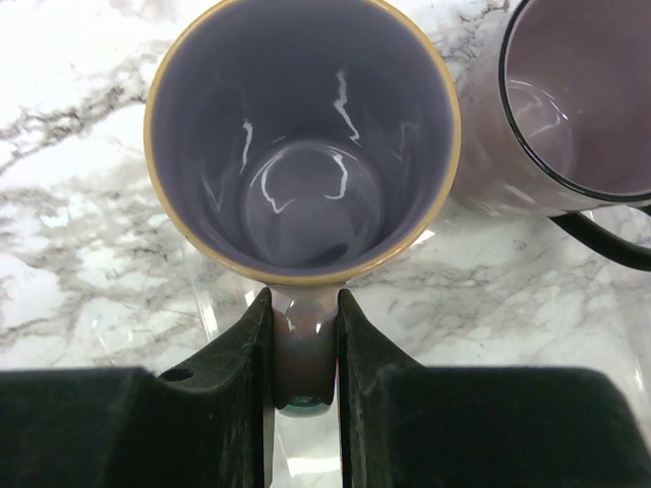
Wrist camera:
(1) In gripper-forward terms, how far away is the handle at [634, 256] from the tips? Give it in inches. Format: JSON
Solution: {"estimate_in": 1.5}
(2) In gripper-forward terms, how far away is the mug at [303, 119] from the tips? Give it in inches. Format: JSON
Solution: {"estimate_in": 2.0}
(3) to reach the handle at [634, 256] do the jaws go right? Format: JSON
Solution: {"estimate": true}
